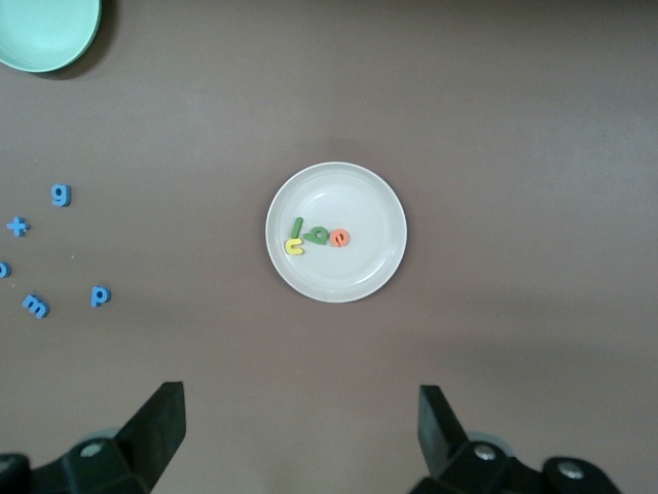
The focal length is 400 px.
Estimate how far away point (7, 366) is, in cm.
66.1
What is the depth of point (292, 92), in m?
0.561
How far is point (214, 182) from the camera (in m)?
0.588
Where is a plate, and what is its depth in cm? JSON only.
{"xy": [345, 206], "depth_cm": 57.3}
